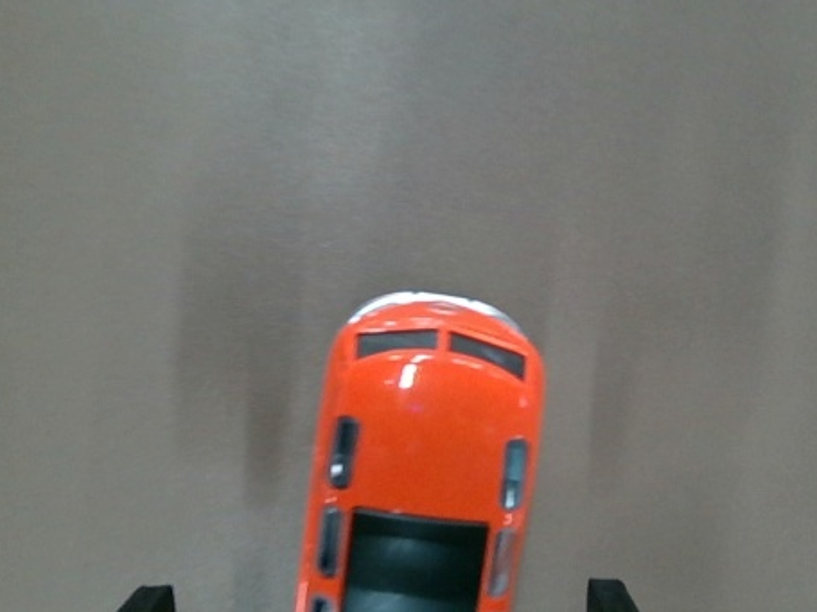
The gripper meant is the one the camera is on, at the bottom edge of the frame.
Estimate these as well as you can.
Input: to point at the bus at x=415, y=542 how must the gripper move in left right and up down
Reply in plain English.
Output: Lining up the fingers on the bus at x=415, y=542 means moving them 0.8 cm to the right and 2.1 cm up.
